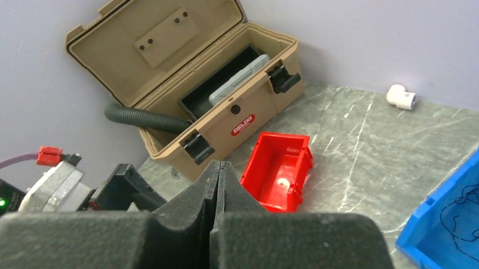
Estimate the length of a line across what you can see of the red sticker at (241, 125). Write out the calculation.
Actual size ≈ 7.9 cm
Endpoints: (231, 134), (254, 115)
Size in the image = √((254 - 231)² + (134 - 115)²) = 30 px
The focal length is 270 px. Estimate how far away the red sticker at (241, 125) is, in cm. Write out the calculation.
Distance from the camera = focal length × actual size / size in the image = 270 × 7.9 / 30 = 71.1 cm
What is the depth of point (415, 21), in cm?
50.1
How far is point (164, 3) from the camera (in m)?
0.717
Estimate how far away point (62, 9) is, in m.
0.653
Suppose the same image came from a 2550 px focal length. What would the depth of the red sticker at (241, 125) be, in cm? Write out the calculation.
Distance from the camera = focal length × actual size / size in the image = 2550 × 7.9 / 30 = 671.5 cm
